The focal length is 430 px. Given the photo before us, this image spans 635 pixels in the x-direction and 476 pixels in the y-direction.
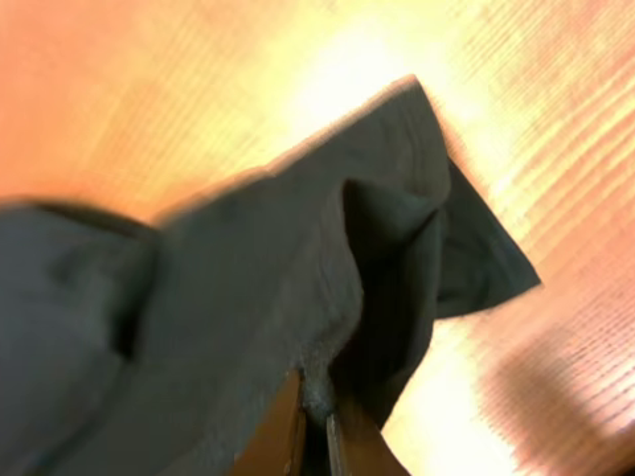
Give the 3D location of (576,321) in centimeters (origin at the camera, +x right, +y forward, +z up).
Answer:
(17.5, 28.9, -5.7)

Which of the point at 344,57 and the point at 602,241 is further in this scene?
the point at 344,57

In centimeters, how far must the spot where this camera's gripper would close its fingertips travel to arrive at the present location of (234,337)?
27.6

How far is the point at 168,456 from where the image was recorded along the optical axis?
36.3 centimetres

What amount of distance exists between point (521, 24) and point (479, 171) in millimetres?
102

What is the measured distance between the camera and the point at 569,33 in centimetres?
28.1

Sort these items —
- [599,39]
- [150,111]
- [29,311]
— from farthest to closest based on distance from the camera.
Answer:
[29,311]
[150,111]
[599,39]

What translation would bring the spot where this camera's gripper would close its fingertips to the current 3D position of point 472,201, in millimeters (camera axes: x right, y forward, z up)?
(109, 206, 60)

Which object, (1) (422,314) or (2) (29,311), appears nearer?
(1) (422,314)

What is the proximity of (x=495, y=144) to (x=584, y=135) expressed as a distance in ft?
0.180

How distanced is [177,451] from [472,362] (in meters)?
0.254

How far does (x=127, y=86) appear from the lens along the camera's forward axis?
381 mm

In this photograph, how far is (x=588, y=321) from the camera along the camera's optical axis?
0.942ft

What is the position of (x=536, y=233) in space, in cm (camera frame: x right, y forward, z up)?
(15.0, 29.3, 0.3)

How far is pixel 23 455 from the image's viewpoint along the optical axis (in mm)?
401

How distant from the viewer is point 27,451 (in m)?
0.400

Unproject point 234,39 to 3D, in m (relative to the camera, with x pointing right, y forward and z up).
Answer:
(-0.068, 0.349, 0.163)

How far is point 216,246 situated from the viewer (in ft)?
1.191

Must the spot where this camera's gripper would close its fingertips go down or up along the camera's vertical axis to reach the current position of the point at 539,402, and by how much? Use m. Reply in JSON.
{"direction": "down", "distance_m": 0.080}

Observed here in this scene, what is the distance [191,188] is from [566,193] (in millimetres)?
288

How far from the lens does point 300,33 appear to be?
0.333m

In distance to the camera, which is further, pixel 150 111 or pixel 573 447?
pixel 150 111

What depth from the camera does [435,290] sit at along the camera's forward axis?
30.5 centimetres

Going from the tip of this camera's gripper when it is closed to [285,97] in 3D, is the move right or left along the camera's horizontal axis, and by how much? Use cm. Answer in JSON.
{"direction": "left", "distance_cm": 2.5}

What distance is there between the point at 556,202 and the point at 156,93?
0.330 metres

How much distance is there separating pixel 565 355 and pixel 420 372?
3.91 inches

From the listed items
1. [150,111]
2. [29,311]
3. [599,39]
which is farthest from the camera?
[29,311]
